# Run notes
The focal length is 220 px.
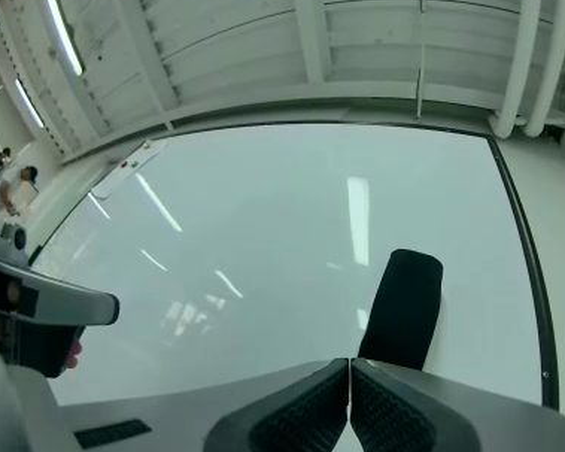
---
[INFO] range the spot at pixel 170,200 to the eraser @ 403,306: 0.456 meters
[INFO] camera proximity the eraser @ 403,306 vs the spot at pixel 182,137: The eraser @ 403,306
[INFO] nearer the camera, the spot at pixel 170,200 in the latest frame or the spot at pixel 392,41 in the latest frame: The spot at pixel 170,200 in the latest frame
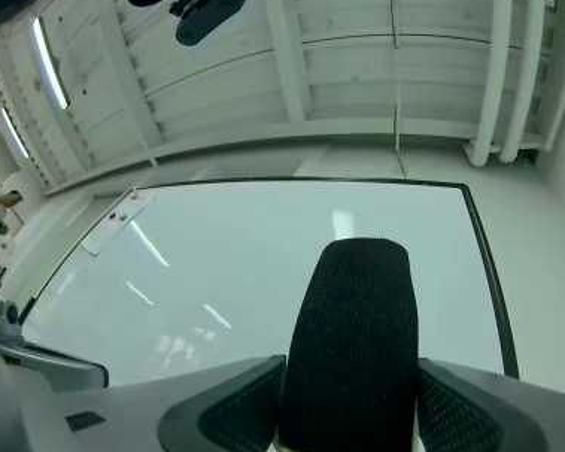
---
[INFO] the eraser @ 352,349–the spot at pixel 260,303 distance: 0.259 meters
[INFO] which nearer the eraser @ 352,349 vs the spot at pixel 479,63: The eraser @ 352,349
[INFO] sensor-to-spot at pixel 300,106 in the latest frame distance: 1.443 meters
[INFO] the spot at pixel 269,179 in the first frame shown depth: 0.400 meters
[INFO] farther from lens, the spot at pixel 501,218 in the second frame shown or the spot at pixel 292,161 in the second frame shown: The spot at pixel 292,161 in the second frame shown
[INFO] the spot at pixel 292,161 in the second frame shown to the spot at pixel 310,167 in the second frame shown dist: 0.274 meters
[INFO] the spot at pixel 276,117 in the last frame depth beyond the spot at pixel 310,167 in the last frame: 0.373 meters
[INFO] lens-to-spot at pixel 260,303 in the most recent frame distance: 0.332 meters
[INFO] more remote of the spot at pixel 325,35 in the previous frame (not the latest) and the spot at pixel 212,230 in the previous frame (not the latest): The spot at pixel 325,35 in the previous frame (not the latest)
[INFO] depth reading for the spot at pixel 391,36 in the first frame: 1.096 meters
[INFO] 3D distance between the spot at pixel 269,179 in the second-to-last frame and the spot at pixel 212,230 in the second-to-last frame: 0.130 meters
